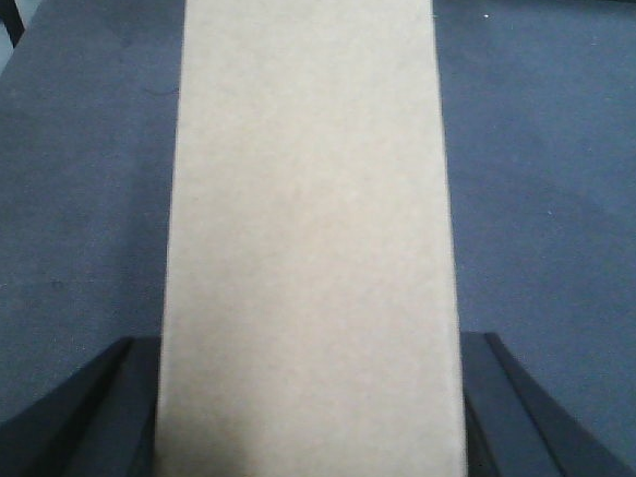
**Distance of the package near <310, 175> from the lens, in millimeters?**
Somewhere near 92 millimeters.

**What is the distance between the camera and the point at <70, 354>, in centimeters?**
That's 39.6 centimeters.

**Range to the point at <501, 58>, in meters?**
Roughly 0.691 meters.

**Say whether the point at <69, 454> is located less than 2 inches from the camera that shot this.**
No

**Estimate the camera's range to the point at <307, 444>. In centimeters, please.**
About 8.2 centimeters.

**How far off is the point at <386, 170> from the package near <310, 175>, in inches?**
0.5 inches or so.

